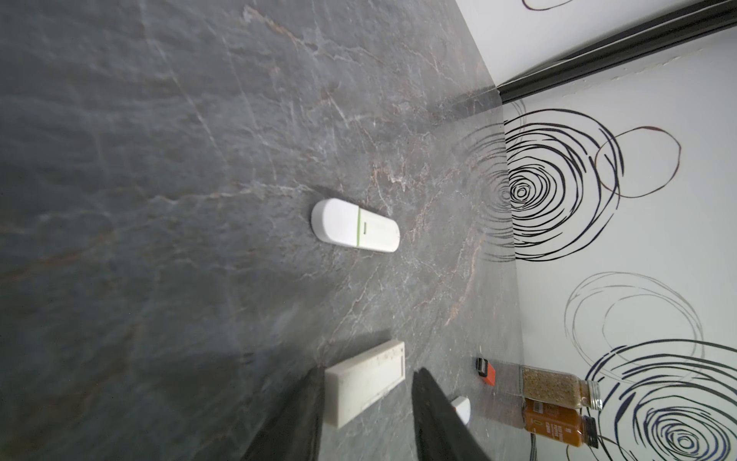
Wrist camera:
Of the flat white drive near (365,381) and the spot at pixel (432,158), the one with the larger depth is the spot at pixel (432,158).
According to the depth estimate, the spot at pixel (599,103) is 518 mm from the camera.
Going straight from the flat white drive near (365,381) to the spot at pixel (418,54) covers 216 mm.
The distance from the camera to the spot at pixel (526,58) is 520 mm.
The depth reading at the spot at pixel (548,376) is 465 mm.
